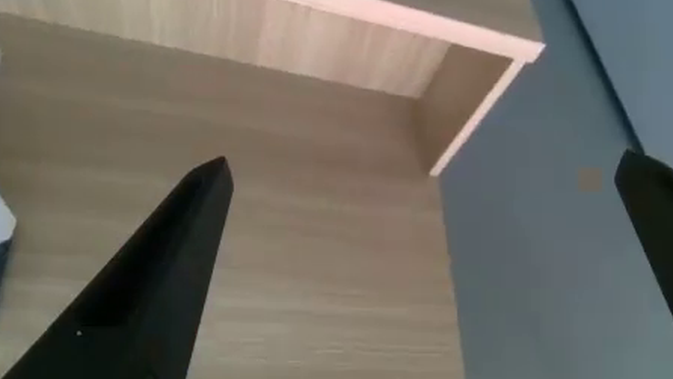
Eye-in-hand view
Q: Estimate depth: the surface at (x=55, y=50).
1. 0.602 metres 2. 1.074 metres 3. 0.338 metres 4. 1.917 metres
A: 1. 0.602 metres
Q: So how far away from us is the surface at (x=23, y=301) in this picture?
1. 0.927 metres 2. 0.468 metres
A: 2. 0.468 metres
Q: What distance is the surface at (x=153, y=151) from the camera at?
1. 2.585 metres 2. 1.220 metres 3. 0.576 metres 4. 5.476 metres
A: 3. 0.576 metres
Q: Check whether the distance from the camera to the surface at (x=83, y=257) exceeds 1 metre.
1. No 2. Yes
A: 1. No
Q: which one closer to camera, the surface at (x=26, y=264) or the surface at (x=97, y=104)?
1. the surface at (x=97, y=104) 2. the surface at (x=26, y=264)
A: 2. the surface at (x=26, y=264)
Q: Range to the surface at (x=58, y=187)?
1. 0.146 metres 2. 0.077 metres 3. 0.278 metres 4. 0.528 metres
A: 4. 0.528 metres
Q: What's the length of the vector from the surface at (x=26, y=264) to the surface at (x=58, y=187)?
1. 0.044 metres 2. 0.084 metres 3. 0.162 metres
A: 2. 0.084 metres
